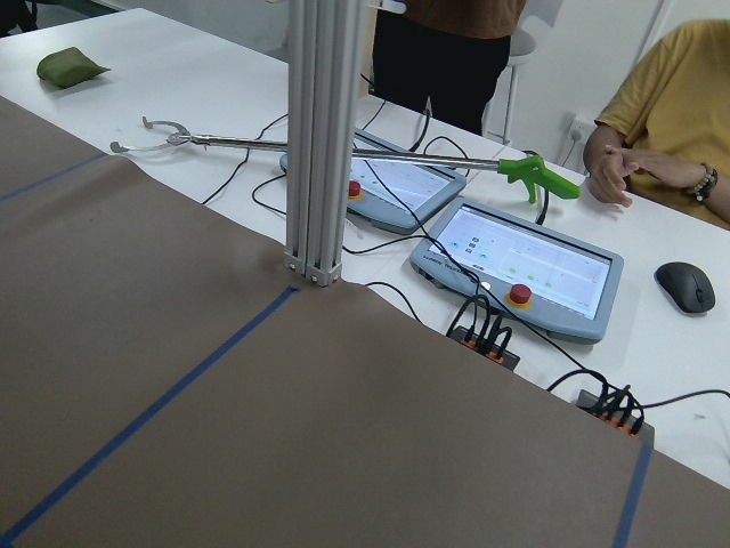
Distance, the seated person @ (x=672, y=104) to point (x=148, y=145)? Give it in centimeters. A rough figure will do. about 109 centimetres
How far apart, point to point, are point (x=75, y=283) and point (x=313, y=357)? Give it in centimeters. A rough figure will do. about 28 centimetres
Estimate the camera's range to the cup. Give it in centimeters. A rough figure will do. I can't see the cup here.
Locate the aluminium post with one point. (x=317, y=137)
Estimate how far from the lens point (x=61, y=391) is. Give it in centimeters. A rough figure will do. about 49 centimetres
